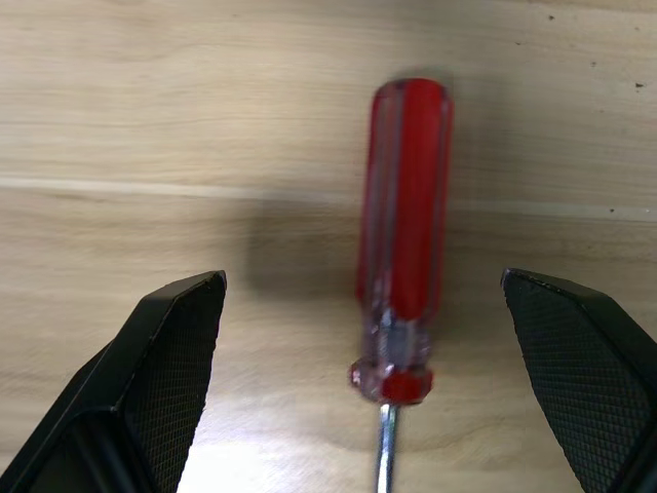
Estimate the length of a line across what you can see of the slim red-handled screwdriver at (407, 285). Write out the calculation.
Real size: about 2.2 cm
Endpoints: (357, 282), (440, 288)
Apparent size = sqrt((440 - 357)^2 + (288 - 282)^2) = 83 px
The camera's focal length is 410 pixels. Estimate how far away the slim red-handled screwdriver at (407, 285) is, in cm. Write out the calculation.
Distance from the camera = focal length * real size / apparent size = 410 * 2.2 / 83 = 10.9 cm
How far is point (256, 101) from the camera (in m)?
0.116
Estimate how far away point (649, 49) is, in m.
0.128
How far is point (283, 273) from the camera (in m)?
0.117
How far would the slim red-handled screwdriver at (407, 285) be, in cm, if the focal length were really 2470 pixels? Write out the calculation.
Distance from the camera = focal length * real size / apparent size = 2470 * 2.2 / 83 = 65.5 cm
